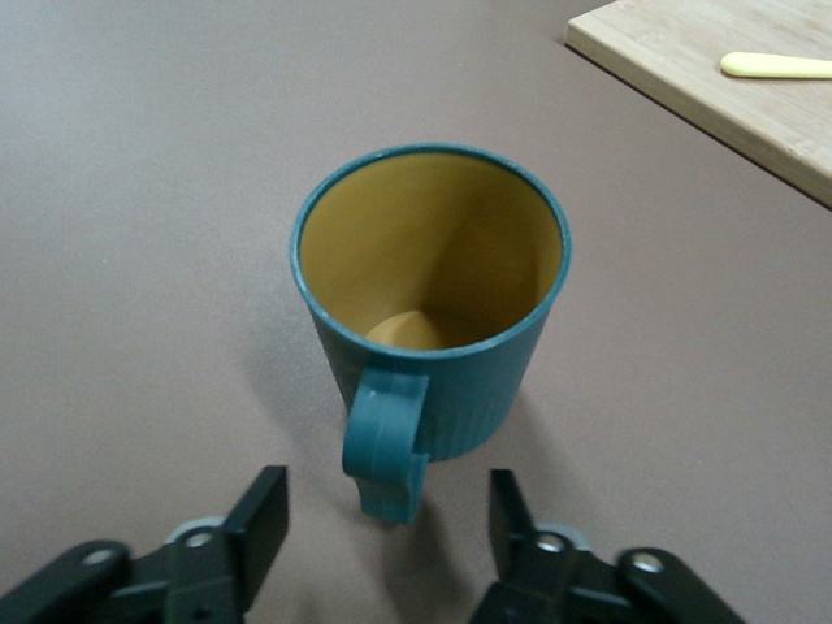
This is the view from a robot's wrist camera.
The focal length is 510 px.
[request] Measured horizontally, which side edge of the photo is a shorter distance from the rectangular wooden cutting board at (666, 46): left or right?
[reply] right
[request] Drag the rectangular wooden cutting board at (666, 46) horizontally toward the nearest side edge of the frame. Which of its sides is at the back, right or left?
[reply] left
